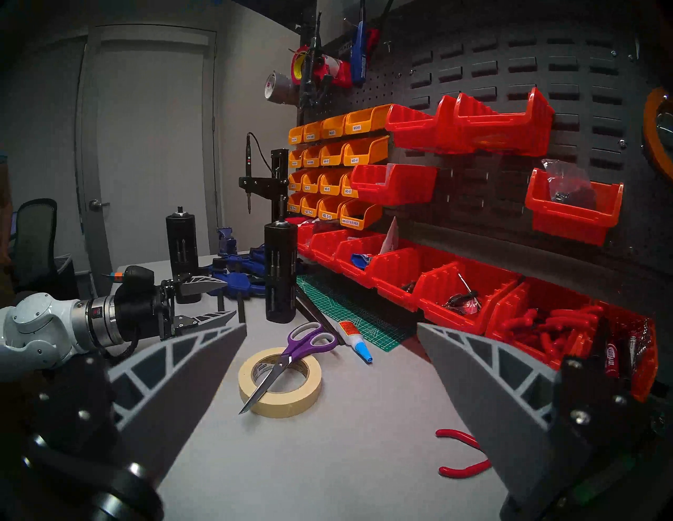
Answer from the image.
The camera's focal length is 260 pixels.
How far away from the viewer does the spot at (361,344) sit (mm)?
The z-distance from the camera to the spot at (361,344) is 431 millimetres.
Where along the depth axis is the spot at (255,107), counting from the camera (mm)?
In this image, the depth of the spot at (255,107) is roughly 1491 millimetres.
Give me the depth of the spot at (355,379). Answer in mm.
Relative to the camera, the spot at (355,379) sits at a depth of 376 millimetres.
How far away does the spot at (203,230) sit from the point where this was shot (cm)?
The z-distance from the camera to the spot at (203,230) is 225.8 centimetres.
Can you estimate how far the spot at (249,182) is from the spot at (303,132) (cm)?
From the spot at (303,132) to the spot at (249,182) it is 22.8 centimetres.
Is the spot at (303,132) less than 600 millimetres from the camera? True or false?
false
